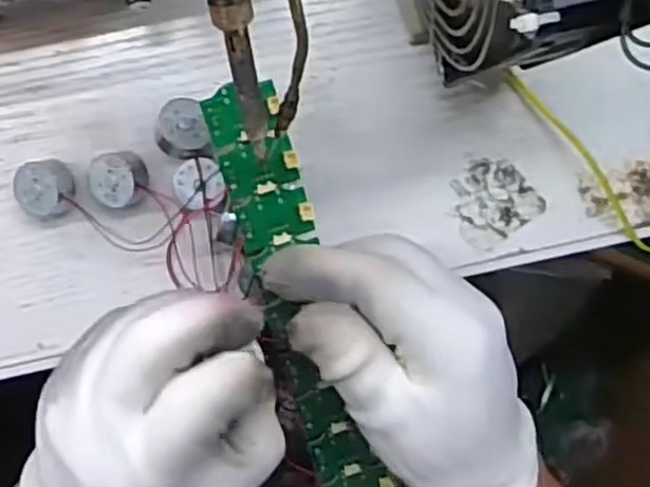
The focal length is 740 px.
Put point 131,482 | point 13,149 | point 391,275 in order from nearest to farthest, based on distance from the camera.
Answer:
point 131,482 < point 391,275 < point 13,149

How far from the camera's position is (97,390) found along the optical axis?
0.817 ft

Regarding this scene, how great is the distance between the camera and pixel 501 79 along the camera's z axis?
1.134 feet

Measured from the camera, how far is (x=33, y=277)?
32.7 cm

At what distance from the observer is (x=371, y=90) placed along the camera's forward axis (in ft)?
1.114

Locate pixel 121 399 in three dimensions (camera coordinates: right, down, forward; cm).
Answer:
(-7.0, 5.3, 24.7)

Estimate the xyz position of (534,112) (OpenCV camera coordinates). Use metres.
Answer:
(0.094, -0.060, 0.345)

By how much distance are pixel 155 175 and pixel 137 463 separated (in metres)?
0.131

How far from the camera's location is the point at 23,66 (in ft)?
1.039

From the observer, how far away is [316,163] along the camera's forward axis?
341 mm

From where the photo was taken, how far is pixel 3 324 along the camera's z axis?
0.327 meters

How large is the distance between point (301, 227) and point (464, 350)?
8.0cm

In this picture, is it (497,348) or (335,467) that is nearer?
(497,348)

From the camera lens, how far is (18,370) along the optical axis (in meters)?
0.331

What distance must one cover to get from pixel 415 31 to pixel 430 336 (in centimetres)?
13.7

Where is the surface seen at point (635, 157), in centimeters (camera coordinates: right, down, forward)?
(14.1, -4.0, 35.3)

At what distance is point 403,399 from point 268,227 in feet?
0.278

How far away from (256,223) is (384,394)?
83mm

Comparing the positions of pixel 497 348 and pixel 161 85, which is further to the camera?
pixel 161 85

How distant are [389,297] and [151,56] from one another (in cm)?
15.0

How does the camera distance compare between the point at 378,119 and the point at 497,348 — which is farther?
the point at 378,119

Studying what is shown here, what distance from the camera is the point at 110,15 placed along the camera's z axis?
32.0cm

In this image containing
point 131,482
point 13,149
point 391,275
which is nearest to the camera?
point 131,482
